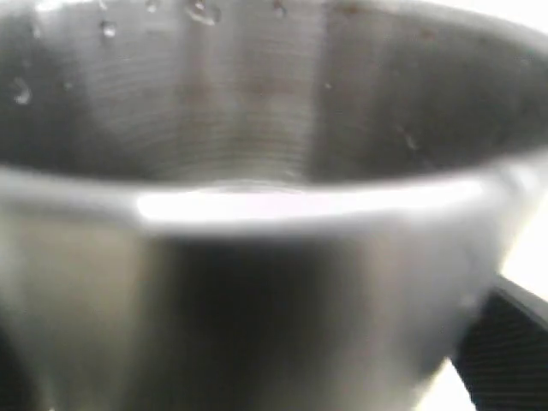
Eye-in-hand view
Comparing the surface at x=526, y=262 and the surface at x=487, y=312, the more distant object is the surface at x=526, y=262.
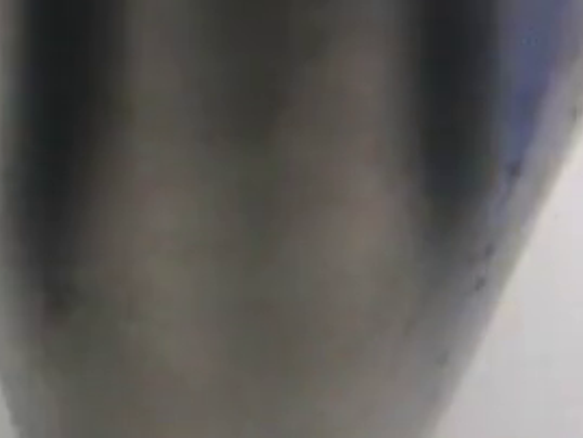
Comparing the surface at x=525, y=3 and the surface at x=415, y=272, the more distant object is the surface at x=415, y=272.
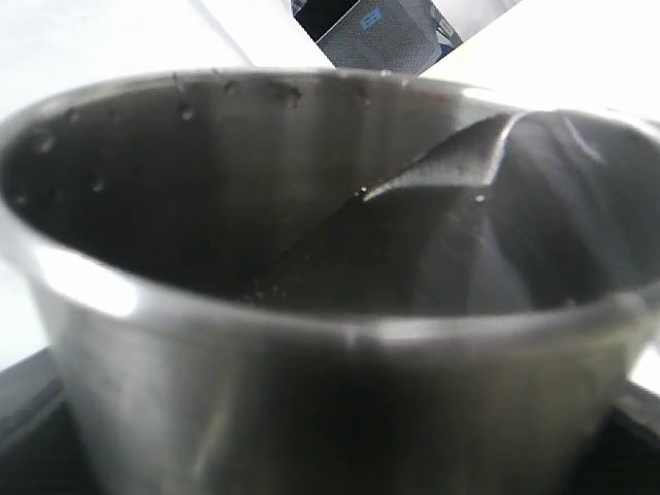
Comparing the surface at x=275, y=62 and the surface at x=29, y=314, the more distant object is the surface at x=275, y=62.
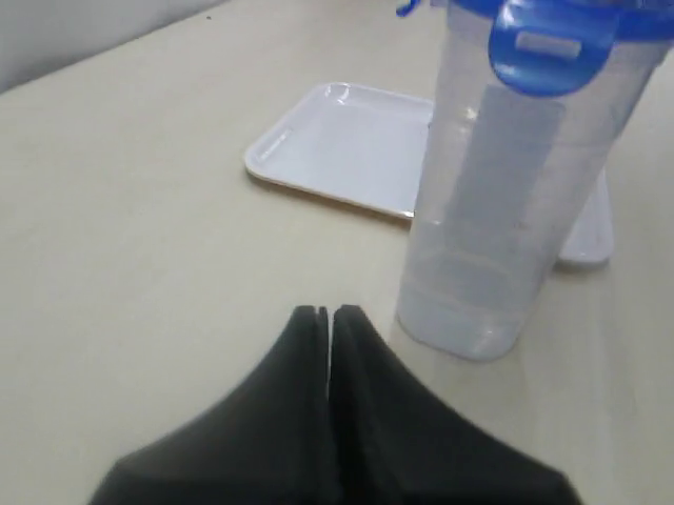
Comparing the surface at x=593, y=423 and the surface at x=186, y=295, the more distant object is the surface at x=186, y=295.
